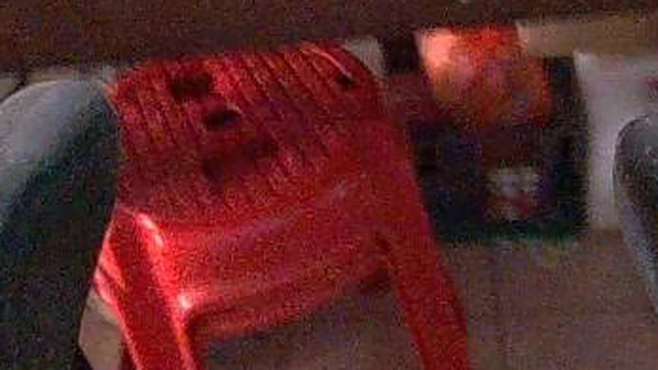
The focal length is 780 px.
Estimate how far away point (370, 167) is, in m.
0.64
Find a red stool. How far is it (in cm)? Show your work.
Pixel: (277, 177)
Edge pixels: (118, 332), (438, 252)
Apparent size = sqrt((438 - 118)^2 + (332 - 252)^2) = 330 px
Physical size ≈ 29.2 cm
Distance from the camera = focal length * physical size / apparent size = 780 * 29.2 / 330 = 69.0 cm
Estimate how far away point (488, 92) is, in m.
1.04
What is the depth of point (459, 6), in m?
0.37
